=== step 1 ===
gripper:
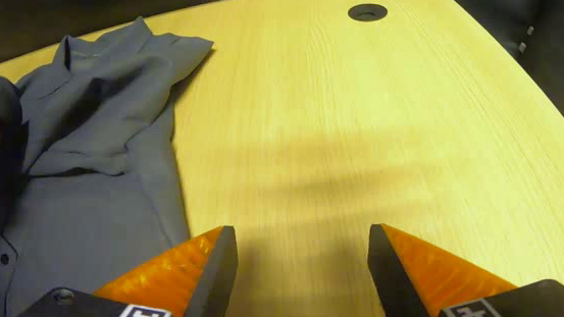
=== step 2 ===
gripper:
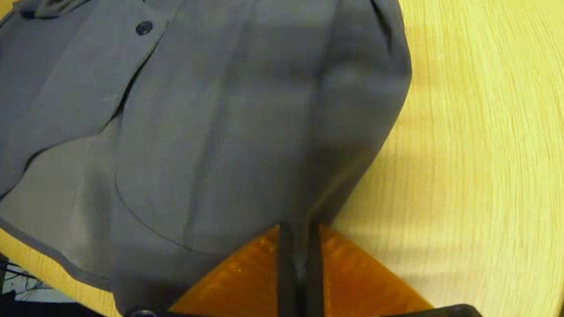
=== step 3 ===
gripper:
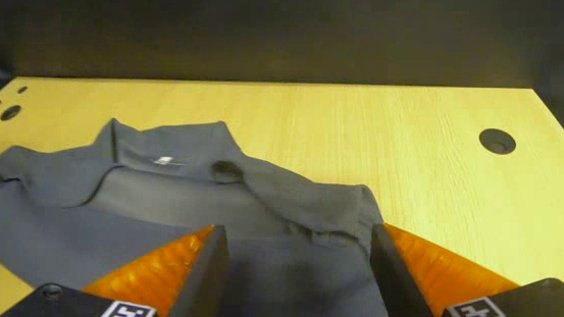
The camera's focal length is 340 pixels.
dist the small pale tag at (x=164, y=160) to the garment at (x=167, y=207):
8.0 cm
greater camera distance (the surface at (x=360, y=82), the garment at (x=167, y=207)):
the surface at (x=360, y=82)
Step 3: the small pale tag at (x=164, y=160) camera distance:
39.8 cm
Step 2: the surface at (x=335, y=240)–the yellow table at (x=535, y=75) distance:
19.0 cm
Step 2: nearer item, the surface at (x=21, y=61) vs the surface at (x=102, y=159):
the surface at (x=102, y=159)
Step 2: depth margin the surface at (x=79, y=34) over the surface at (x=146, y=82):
4.0 cm
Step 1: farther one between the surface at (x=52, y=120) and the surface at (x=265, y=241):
the surface at (x=52, y=120)
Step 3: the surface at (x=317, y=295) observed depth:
26.4 cm
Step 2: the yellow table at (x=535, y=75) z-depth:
17.6 cm
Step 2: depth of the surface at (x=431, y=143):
17.4 cm
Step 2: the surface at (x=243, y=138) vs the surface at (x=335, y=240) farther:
the surface at (x=243, y=138)
